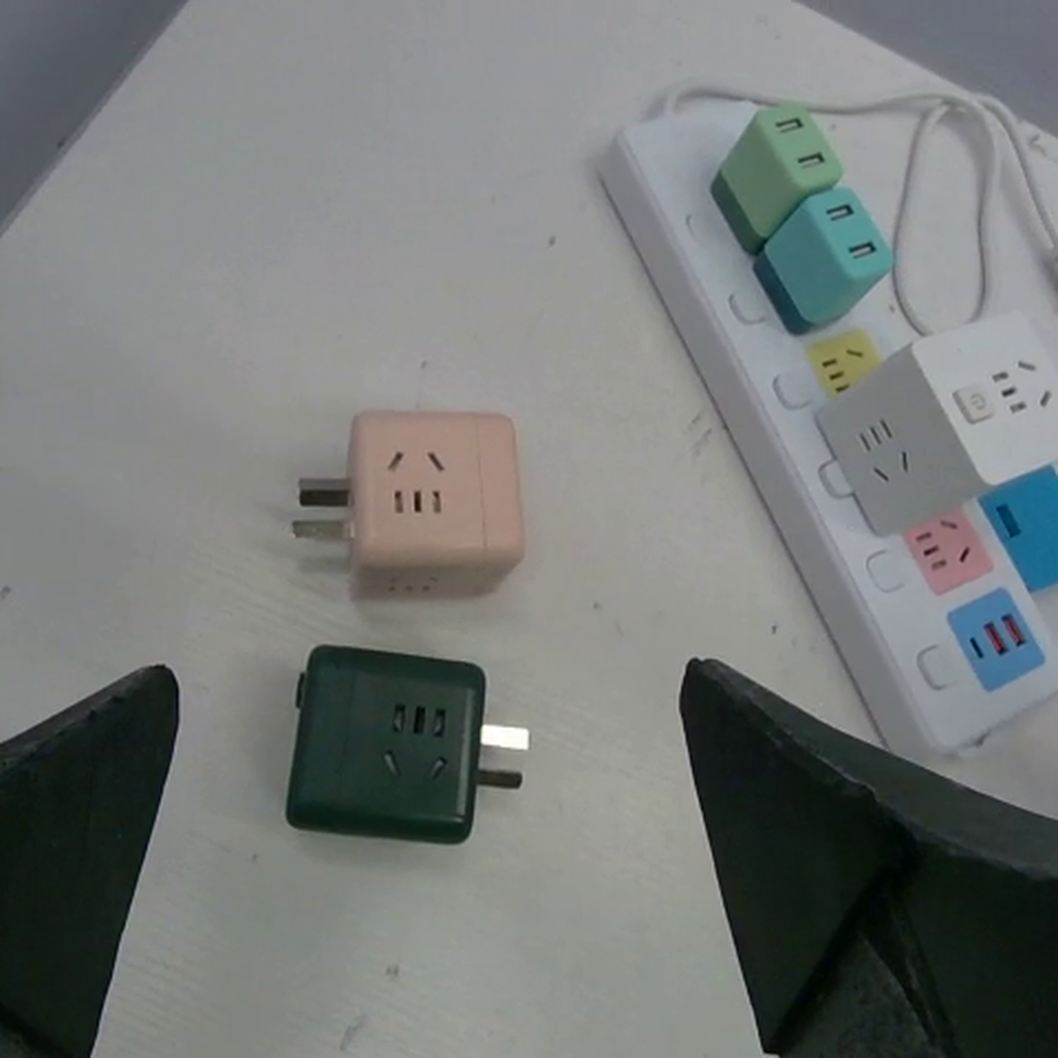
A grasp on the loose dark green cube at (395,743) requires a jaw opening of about 5.5 cm.
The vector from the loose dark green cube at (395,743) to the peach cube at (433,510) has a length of 7.6 cm.
